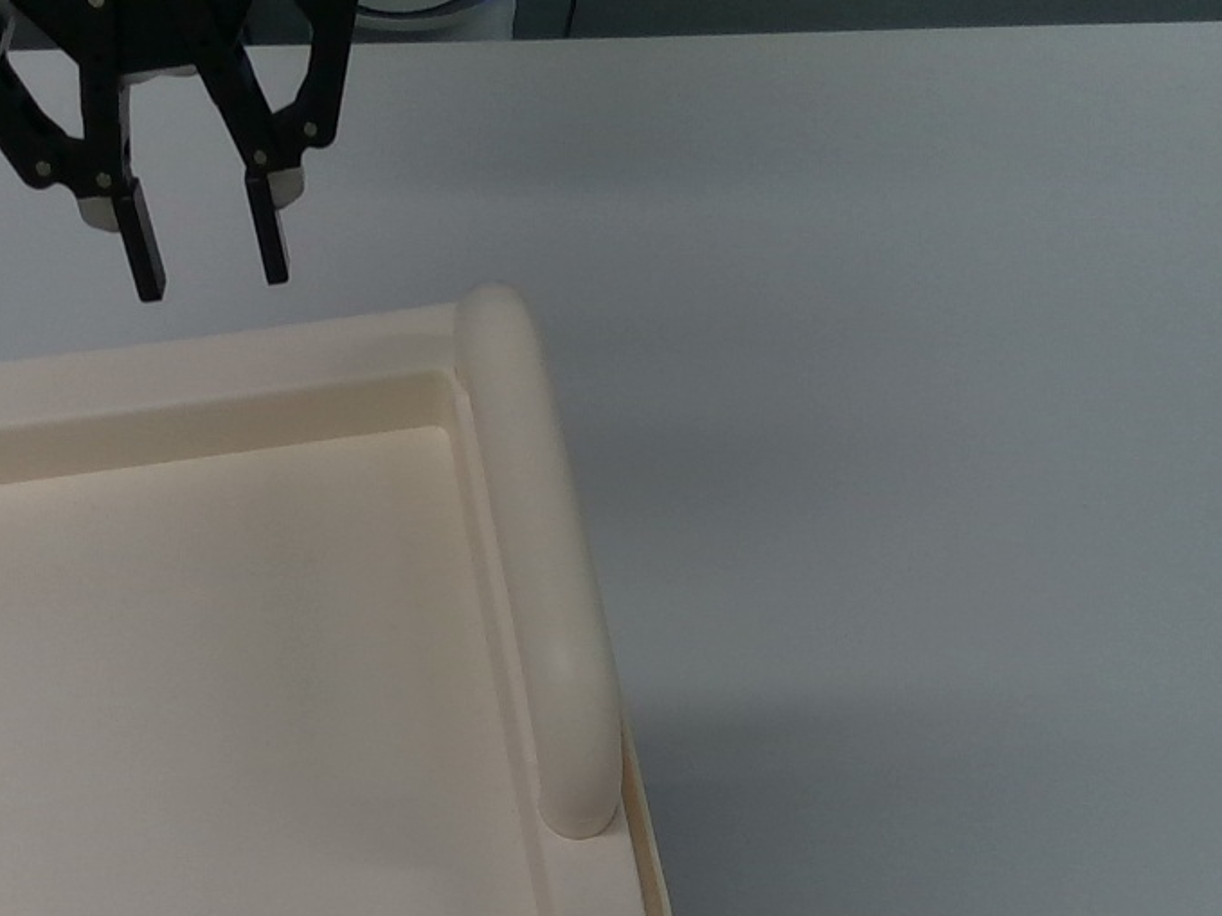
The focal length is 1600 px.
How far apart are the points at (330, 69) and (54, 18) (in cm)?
8.6
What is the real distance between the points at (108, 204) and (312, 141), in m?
0.072
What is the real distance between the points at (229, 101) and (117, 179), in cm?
4.9
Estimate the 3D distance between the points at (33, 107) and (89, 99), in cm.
3.4
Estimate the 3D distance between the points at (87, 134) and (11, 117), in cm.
2.4
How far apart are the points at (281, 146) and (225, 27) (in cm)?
4.0
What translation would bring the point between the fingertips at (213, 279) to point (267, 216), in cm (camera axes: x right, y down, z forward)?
2.2, -1.6, -2.1
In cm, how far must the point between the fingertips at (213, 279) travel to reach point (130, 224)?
3.6
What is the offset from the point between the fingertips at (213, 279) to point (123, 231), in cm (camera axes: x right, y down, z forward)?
-2.6, -1.1, -2.3
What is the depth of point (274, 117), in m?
0.532
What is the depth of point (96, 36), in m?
0.496
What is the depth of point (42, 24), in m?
0.500
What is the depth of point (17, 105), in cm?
51.0
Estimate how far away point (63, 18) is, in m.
0.499
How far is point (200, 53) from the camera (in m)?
0.502
